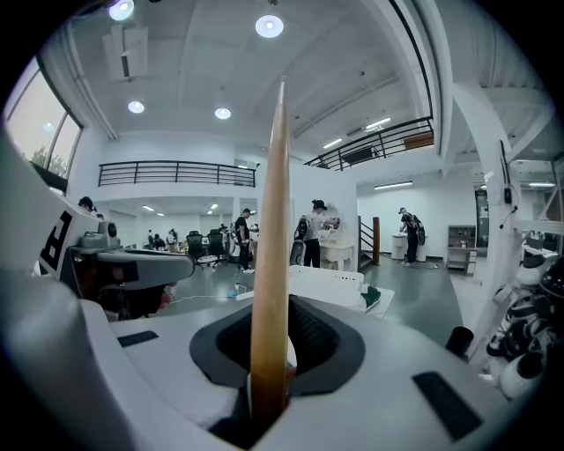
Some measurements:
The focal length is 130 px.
> distance the spot at pixel 335,204 and the spot at pixel 395,317
[m] Roughly is fine.
2.1 m
> Which sits in front relative to the camera, the spot at pixel 335,204 or the spot at pixel 196,143?
the spot at pixel 335,204
> distance camera the spot at pixel 395,317
[m] Roughly is fine.
1.2 m
> what is distance of the spot at pixel 211,250 to the camera
[m] Roughly is fine.
3.8 m
> Camera distance of the spot at pixel 309,246 (m)? Roughly is fine.
2.3 m
> Can you tell how far the spot at pixel 365,193 is from the camera (m)? Roughly is fine.
4.3 m
